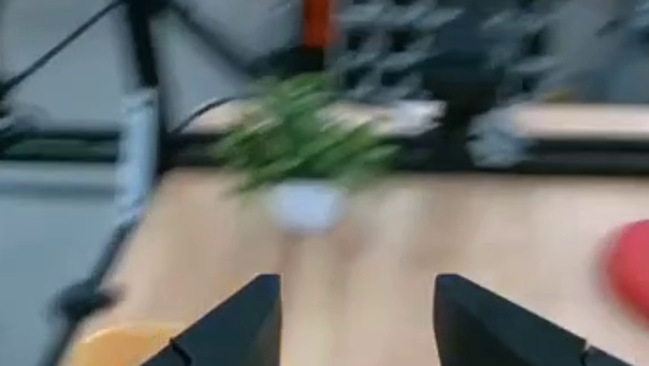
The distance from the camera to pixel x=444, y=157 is 69.1 cm.
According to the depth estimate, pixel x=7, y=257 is 174.5 cm from the camera.
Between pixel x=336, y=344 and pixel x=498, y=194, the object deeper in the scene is pixel x=498, y=194.
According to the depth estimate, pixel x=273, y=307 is 9.0 cm from the camera.
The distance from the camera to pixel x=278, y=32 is 277.1 cm.
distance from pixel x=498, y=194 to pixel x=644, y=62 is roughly 270.8 cm
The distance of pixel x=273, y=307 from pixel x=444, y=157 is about 62.2 cm.
